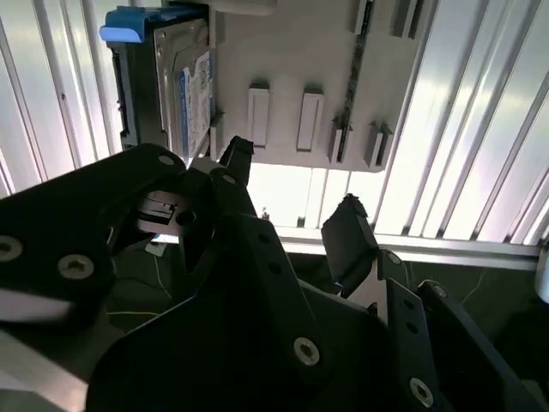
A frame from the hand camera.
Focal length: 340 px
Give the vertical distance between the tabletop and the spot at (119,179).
Its height is 0.240 m.

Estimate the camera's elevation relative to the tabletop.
It's 0.317 m up.

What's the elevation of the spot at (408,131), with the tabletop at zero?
It's 0.000 m up.

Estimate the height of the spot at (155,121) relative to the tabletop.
Its height is 0.156 m.

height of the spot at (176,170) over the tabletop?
It's 0.225 m up.

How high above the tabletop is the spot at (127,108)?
It's 0.155 m up.

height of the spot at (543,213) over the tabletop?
Its height is 0.000 m.

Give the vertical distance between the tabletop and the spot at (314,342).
Its height is 0.275 m.

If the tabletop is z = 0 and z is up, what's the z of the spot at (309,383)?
Its height is 0.284 m.

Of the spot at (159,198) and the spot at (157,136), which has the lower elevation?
It's the spot at (157,136).

